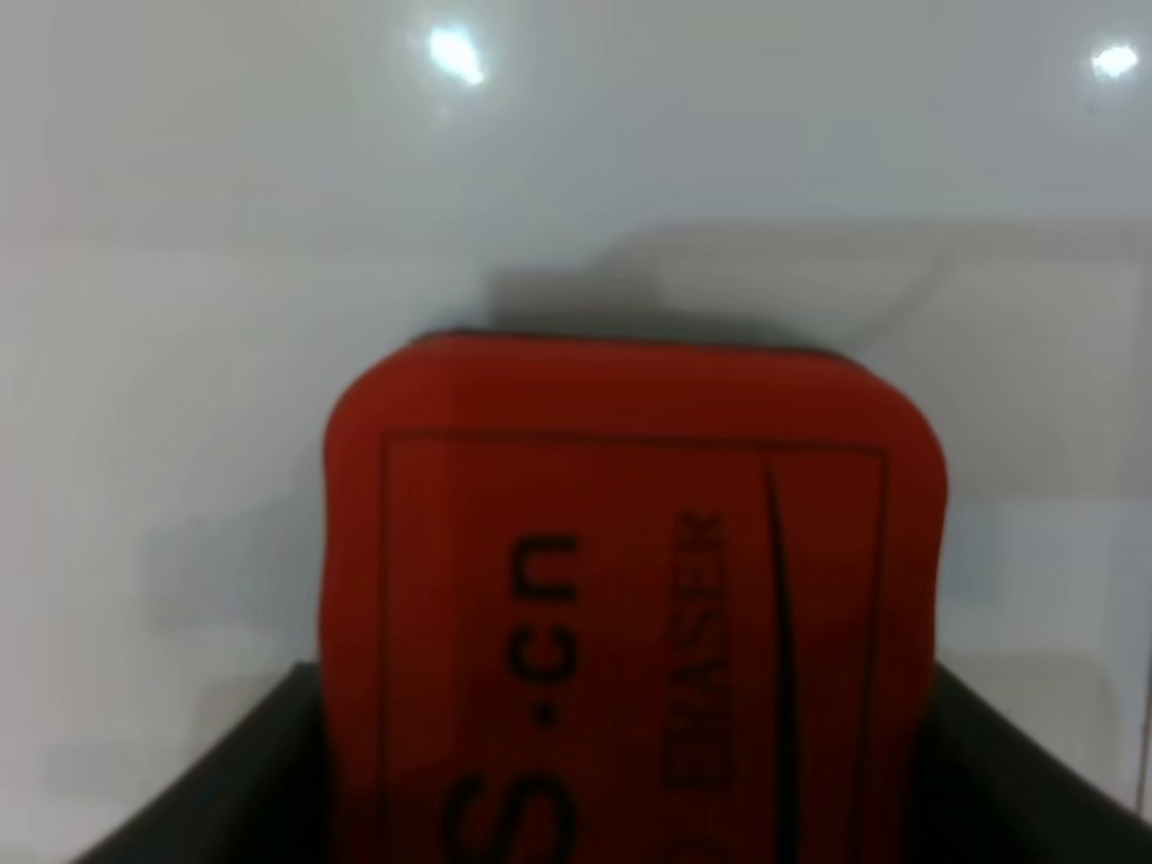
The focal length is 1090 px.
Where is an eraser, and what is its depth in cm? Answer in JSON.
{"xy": [632, 522], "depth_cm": 9.5}
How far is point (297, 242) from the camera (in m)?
0.130
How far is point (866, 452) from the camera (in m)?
0.096
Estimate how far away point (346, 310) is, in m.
0.132
